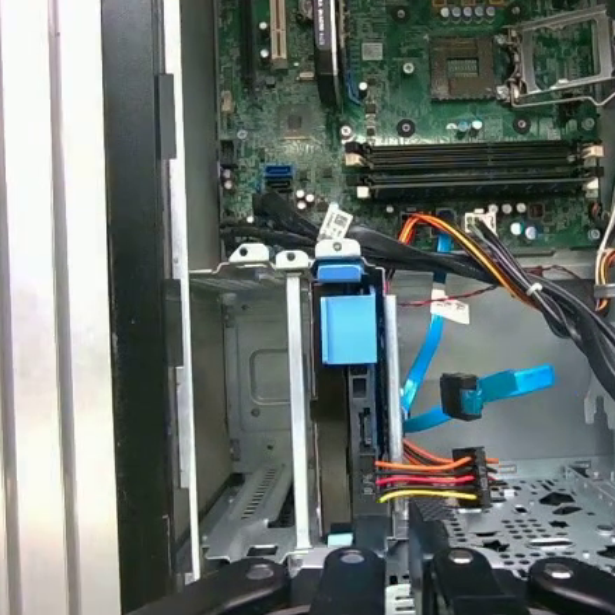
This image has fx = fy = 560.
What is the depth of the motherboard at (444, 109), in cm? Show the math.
Physical size ≈ 24.4 cm
Endpoints: (219, 109), (600, 109)
Size in pixels = 600 - 219 = 381 px
Depth = focal length × physical size / size in pixels = 560 × 24.4 / 381 = 35.9 cm
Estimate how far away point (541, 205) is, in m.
0.350
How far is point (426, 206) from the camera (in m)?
0.351
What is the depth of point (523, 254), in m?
0.366
